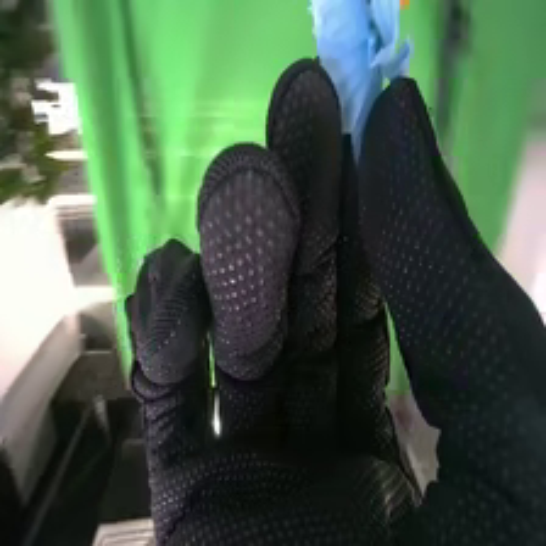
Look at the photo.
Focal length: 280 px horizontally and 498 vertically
**Question:** How far into the scene is the point at x=15, y=49, counting from the camera?
1. 445 centimetres
2. 211 centimetres
3. 942 centimetres
4. 100 centimetres
**Answer:** 2

**Question:** How far away from the viewer does the point at x=188, y=225 sit?
1. 713 centimetres
2. 223 centimetres
3. 399 centimetres
4. 125 centimetres
**Answer:** 4

**Question:** how far is it the point at x=52, y=159 to the point at x=15, y=49
1. 13 centimetres
2. 52 centimetres
3. 104 centimetres
4. 26 centimetres
**Answer:** 2

**Question:** What is the depth separation between the point at x=86, y=113 and the point at x=62, y=359, the farther of the two?
1. 444 centimetres
2. 213 centimetres
3. 925 centimetres
**Answer:** 2

**Question:** I need to know which is nearer the camera, the point at x=69, y=28 or the point at x=52, y=159.
1. the point at x=69, y=28
2. the point at x=52, y=159
**Answer:** 1

**Question:** What's the depth of the point at x=527, y=47 in this frame?
1. 193 centimetres
2. 117 centimetres
**Answer:** 2

**Question:** Can you estimate how far the point at x=188, y=225 is from the point at x=69, y=28?
1. 90 centimetres
2. 39 centimetres
3. 59 centimetres
4. 138 centimetres
**Answer:** 3

**Question:** What's the spatial distance between the point at x=62, y=359 and the point at x=527, y=47?
1. 140 centimetres
2. 246 centimetres
3. 80 centimetres
4. 431 centimetres
**Answer:** 4

